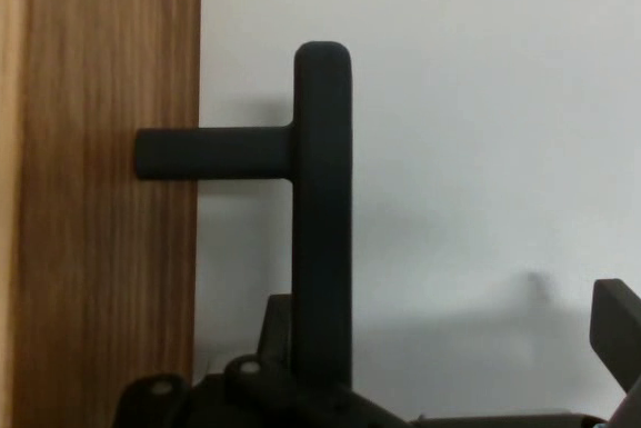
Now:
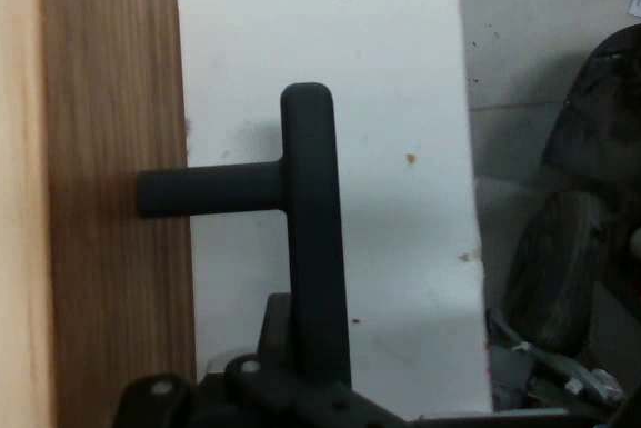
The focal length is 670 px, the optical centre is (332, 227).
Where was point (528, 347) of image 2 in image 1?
out of view
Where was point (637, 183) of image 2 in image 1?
out of view
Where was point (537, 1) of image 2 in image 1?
out of view
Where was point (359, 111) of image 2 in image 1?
out of view
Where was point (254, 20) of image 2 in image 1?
out of view
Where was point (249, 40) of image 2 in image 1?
out of view
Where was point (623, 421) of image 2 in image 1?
on the gripper
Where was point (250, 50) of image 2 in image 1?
out of view
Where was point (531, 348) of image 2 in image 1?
out of view
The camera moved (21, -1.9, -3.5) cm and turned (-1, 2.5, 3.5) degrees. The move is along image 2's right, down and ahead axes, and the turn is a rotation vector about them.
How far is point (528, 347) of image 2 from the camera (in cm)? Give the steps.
Match in image 1: out of view, so can't triangulate
Depth by eye: about 59.1 cm
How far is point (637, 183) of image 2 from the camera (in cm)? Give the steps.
Match in image 1: out of view, so can't triangulate
Depth by eye: about 57.5 cm
